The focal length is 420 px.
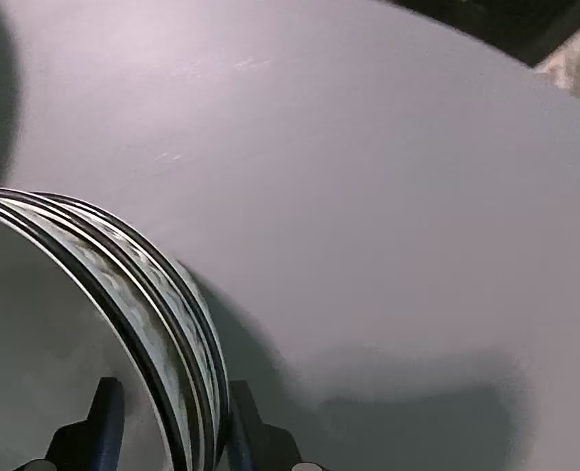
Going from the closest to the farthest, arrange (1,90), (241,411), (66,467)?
1. (66,467)
2. (241,411)
3. (1,90)

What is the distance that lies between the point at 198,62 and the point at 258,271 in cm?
8.4

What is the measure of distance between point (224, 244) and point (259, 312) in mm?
28

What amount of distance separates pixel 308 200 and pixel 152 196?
5.8cm

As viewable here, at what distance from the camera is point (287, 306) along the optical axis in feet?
0.51

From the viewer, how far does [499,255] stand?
6.16 inches

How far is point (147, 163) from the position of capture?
0.15 m

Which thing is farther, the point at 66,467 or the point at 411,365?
the point at 411,365

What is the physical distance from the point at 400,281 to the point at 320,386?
0.05m

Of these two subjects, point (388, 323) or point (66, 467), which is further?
point (388, 323)

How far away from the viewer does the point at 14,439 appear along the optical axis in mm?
121

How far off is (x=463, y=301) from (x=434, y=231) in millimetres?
30

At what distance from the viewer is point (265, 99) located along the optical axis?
15.4cm

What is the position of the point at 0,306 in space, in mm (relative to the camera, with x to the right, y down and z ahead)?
(-101, 23, 122)

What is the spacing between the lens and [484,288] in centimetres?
15.7

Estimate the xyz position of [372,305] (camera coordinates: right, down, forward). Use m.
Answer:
(0.032, 0.025, 0.156)

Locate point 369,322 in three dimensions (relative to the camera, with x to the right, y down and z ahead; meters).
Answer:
(0.031, 0.032, 0.156)

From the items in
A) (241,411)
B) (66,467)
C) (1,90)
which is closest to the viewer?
(66,467)

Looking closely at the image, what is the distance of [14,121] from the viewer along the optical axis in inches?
5.98

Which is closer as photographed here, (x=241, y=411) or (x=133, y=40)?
(x=241, y=411)

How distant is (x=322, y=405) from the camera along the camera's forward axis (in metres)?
0.16

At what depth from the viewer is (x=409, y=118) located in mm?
155

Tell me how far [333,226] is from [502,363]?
0.09 m
